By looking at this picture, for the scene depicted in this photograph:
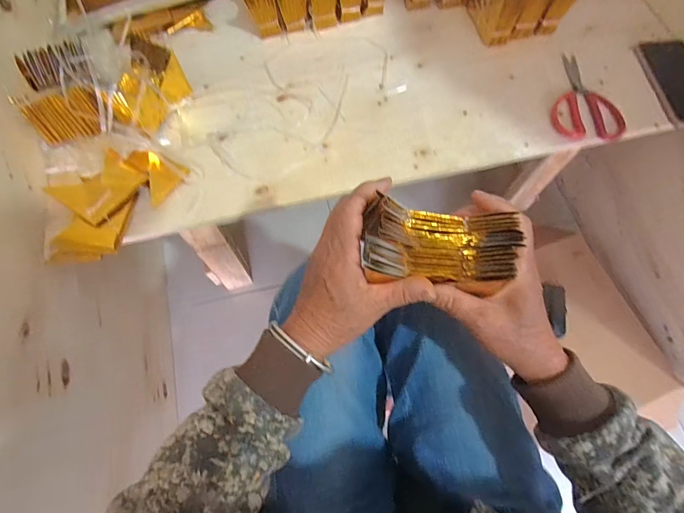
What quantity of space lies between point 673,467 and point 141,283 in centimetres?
77.2

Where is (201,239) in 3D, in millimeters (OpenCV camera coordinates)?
(-240, -29, 633)

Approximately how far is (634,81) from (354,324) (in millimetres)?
613

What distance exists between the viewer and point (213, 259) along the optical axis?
0.71 m

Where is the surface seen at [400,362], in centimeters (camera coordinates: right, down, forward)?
(6.3, 11.4, 40.1)

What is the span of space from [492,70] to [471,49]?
5.2 cm

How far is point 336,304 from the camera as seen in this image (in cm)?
27.7

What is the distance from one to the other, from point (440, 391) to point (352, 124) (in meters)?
0.37

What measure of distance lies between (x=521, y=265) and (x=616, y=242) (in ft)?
2.43

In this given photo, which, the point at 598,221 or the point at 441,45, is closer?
the point at 441,45

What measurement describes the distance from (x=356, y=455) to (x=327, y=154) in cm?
37.6

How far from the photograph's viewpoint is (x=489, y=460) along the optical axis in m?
0.35

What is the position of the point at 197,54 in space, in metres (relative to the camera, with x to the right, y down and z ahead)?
(-0.227, -0.318, 0.585)

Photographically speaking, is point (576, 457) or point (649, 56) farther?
point (649, 56)

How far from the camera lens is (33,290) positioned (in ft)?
1.43

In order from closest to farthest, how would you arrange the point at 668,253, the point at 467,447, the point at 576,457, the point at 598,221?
the point at 576,457 < the point at 467,447 < the point at 668,253 < the point at 598,221

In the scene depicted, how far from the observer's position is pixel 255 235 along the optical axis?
0.89m

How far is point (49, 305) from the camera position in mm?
457

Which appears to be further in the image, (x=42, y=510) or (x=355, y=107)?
(x=355, y=107)

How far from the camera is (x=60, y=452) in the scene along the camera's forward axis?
437 millimetres

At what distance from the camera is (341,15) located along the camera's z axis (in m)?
0.60

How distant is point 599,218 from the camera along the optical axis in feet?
2.84

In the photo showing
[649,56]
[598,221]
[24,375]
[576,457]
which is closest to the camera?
[576,457]
